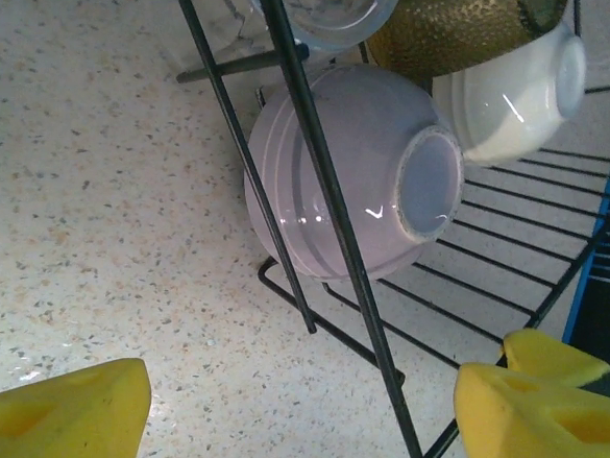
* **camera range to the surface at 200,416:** 22 centimeters.
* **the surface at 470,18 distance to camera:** 19 centimeters.
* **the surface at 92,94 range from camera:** 17 centimeters.
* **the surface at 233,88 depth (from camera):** 21 centimeters.
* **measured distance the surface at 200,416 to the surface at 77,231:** 12 centimeters.
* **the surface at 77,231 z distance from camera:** 17 centimeters.
